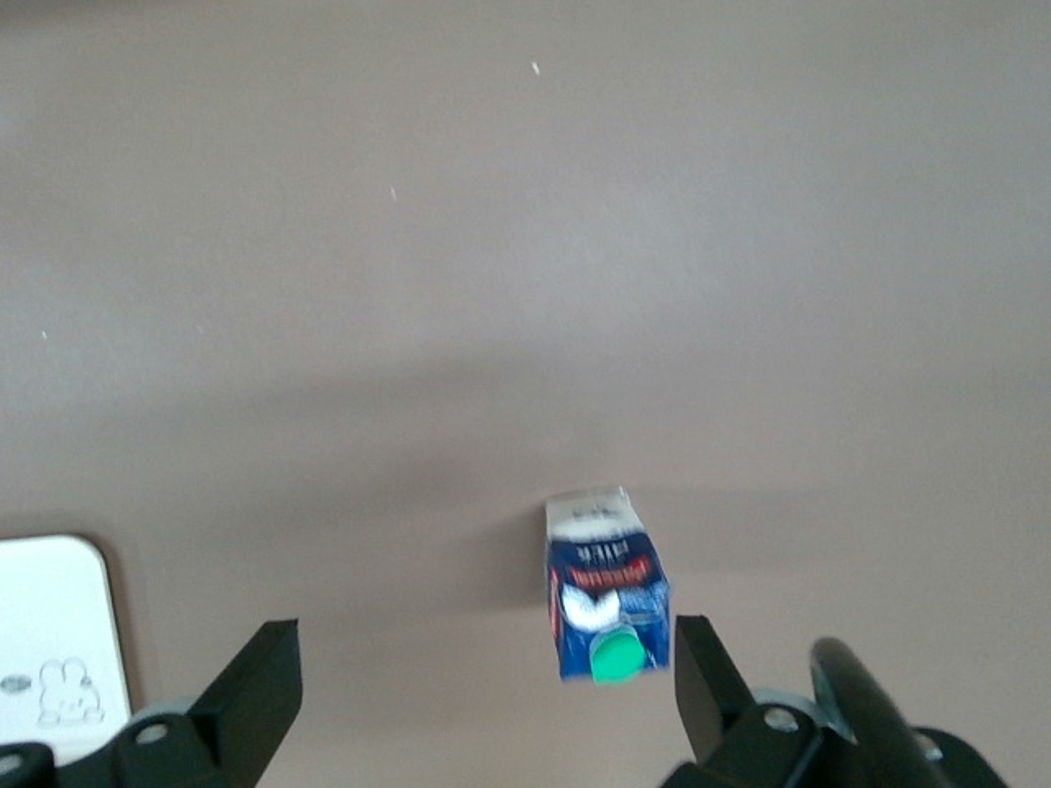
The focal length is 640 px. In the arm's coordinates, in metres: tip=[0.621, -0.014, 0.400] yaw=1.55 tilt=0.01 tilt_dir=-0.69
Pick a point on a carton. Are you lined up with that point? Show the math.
Carton: pixel (603, 583)
Where the gripper would land: (515, 409)
Offset right in the image ≈ 0.056 m
Offset up in the image ≈ -0.084 m
Image right, in the arm's axes = (cos(yaw), sin(yaw)) = (cos(1.55), sin(1.55)) = (0.021, 1.000)
Image up, in the arm's axes = (-sin(yaw), cos(yaw)) = (-1.000, 0.021)
Move = offset right · image right + offset up · image up = 0.056 · (0.021, 1.000) + (-0.084) · (-1.000, 0.021) = (0.085, 0.054) m
New position = tip + move = (0.621, -0.014) + (0.085, 0.054) = (0.706, 0.040) m
Length of the move = √(0.085² + 0.054²) = 0.101 m
Lined up (within 0.02 m)? 0.101 ≥ 0.02, so no
